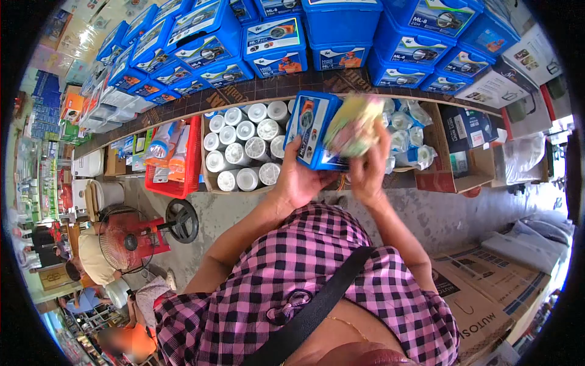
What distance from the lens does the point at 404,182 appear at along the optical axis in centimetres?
125.2

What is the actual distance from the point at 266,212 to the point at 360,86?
321mm

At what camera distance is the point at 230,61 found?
299 millimetres

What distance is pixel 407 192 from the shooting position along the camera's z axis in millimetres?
1275

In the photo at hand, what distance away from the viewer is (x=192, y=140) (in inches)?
23.81

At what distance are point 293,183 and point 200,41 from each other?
0.982 feet

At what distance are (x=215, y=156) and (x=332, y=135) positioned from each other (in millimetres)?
518

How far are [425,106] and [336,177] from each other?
501 millimetres

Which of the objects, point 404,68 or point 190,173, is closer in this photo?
point 404,68

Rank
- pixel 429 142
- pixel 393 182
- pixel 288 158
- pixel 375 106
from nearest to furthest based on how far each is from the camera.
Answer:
pixel 375 106
pixel 288 158
pixel 429 142
pixel 393 182

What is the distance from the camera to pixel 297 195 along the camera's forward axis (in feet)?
1.08

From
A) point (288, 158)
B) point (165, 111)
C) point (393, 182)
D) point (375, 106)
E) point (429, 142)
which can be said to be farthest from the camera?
point (393, 182)

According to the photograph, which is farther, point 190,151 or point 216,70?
point 190,151

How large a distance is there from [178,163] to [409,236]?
0.72m

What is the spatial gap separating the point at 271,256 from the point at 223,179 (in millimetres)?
478

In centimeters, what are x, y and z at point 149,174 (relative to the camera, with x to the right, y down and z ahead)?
(-65.5, -1.4, 66.0)

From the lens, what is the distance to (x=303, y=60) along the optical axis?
0.32 metres

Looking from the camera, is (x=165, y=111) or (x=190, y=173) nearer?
(x=165, y=111)

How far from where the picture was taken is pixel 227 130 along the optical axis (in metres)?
0.62

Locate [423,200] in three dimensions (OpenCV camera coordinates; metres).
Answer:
(1.066, 0.188, 1.283)

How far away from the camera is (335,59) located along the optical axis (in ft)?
1.03

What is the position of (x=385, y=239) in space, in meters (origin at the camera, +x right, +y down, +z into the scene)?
(0.191, 0.128, 0.345)

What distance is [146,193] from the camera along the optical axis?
1.74 meters
